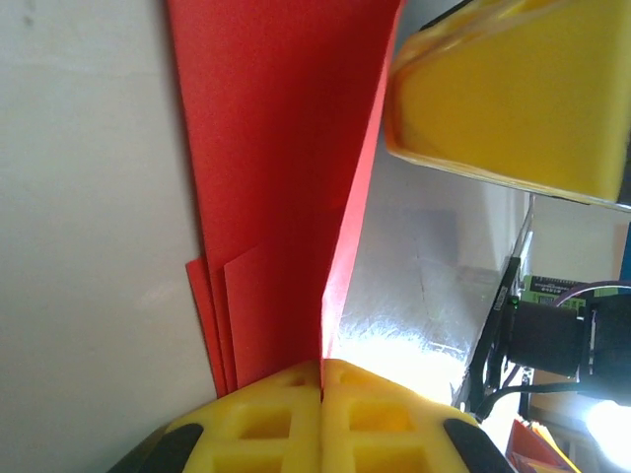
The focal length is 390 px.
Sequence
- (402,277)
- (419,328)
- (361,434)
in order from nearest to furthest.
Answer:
(361,434) < (402,277) < (419,328)

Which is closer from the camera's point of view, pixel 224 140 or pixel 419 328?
pixel 224 140

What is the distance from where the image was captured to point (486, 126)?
0.214ft

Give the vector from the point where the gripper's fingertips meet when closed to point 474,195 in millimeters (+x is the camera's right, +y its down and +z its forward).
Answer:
(101, -61, 157)

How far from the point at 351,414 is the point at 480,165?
0.165 ft

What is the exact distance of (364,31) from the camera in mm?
73

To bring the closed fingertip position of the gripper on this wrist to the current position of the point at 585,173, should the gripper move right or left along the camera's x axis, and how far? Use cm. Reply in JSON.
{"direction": "right", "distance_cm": 4.3}

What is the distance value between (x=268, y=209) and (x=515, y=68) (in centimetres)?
4.8

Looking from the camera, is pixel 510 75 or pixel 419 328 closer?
pixel 510 75

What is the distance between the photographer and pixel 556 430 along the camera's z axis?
77.2 centimetres

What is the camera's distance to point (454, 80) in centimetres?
6.4

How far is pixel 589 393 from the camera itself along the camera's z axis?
0.323 meters

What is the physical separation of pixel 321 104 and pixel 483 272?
271 mm

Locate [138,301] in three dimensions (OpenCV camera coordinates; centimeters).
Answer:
(-2.8, 1.0, 6.0)

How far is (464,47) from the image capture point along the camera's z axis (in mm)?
62

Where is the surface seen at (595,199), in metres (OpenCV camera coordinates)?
(0.048, -0.006, 0.066)

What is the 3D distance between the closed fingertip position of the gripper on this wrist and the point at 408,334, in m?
0.087

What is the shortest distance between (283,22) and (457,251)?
18.9 centimetres

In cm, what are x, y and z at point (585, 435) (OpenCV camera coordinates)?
(52.0, 38.5, 74.2)

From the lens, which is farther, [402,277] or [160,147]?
[402,277]

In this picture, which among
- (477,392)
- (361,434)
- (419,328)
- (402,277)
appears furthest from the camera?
(477,392)

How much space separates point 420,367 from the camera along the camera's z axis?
19.0 centimetres

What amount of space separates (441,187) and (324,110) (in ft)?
0.409

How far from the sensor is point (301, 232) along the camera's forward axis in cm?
8.1

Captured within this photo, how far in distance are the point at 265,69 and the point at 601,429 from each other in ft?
2.916

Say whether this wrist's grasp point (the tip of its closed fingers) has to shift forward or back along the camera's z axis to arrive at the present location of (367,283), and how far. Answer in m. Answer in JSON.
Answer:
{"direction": "forward", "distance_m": 0.036}

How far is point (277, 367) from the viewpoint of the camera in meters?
0.085
